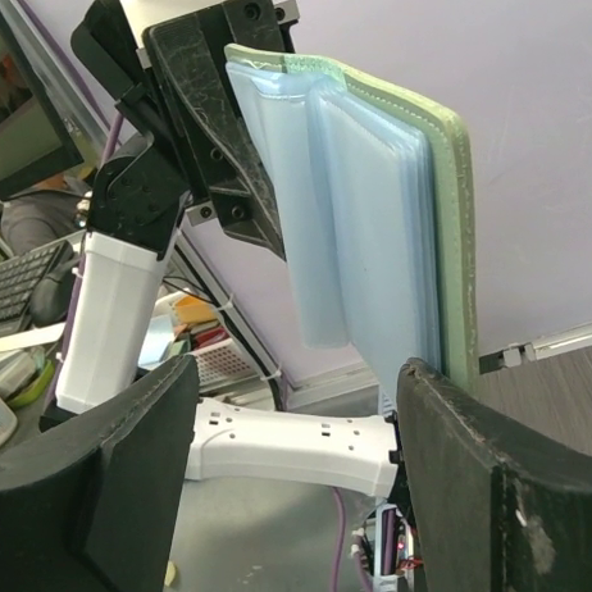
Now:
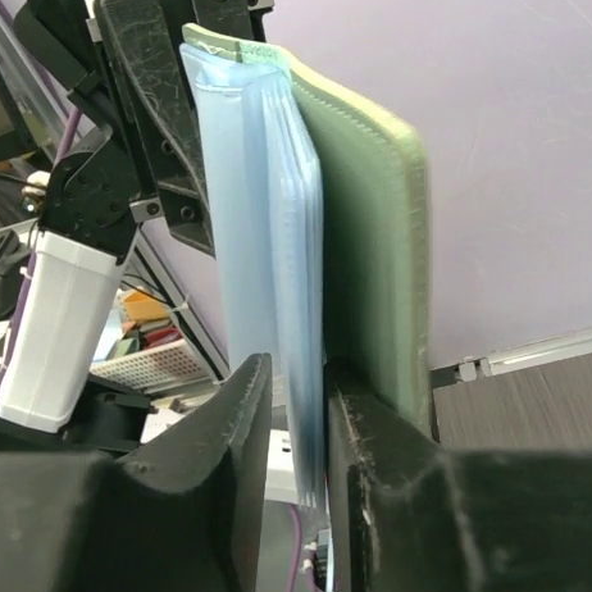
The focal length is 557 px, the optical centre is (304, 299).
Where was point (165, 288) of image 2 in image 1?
[210, 289]
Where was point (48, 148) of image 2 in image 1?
[95, 161]
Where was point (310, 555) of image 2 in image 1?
[358, 540]
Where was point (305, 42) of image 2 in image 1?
[329, 42]
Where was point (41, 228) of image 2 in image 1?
[89, 229]
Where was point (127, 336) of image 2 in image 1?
[179, 338]
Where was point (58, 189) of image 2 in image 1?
[102, 191]
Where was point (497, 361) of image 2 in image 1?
[542, 346]
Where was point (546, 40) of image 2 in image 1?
[570, 17]
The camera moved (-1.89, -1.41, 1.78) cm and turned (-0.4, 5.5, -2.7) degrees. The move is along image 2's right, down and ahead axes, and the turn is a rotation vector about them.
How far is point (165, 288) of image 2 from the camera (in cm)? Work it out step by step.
Match in image 1: (210, 289)
Lens distortion: small
With the camera's turn undone = (210, 289) rotated by (0.4, -5.5, 2.7) degrees = (155, 279)
Shift in x = 155 - 165 = -10 px
Pixels from centre = 155 - 304 = -149 px
Depth = (focal length * move right - pixels from centre * move ahead) / shift = (557 * (-1.89) - (-149) * 1.78) / (-10) = (-1052.73 - (-265.22)) / (-10) = -787.51 / (-10) = 78.8 cm
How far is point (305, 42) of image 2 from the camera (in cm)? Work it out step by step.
Match in image 1: (329, 42)
Lens distortion: small
With the camera's turn undone = (329, 42) rotated by (0.4, -5.5, 2.7) degrees = (288, 38)
Shift in x = 288 - 305 = -17 px
Pixels from centre = 288 - 304 = -16 px
Depth = (focal length * move right - pixels from centre * move ahead) / shift = (557 * (-1.89) - (-16) * 1.78) / (-17) = (-1052.73 - (-28.48)) / (-17) = -1024.25 / (-17) = 60.2 cm
